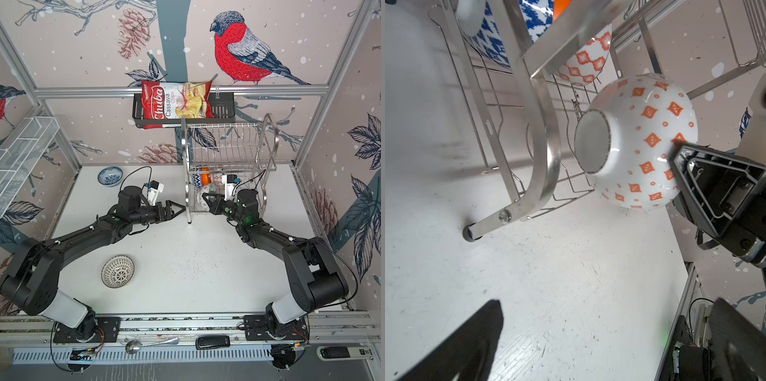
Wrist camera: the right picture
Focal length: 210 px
Q1. How far in front of the tool tip does the dish rack at pixel (546,155) sit along the approach axis, ignoring sideways offset? Give it in inches. No need to be exact. Return JSON.
A1. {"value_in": 2}

Q2. Please state the horizontal and vertical adjustment that aligns the gripper's axis with the dish rack at pixel (546,155). Give it in inches. No need to be exact. Return JSON. Count left and up as positive.
A2. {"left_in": 1, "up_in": 2}

